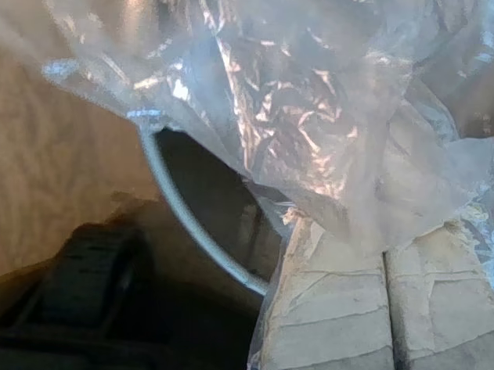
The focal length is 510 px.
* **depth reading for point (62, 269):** 0.506 meters
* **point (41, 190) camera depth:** 0.559 meters
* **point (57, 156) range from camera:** 0.530 meters
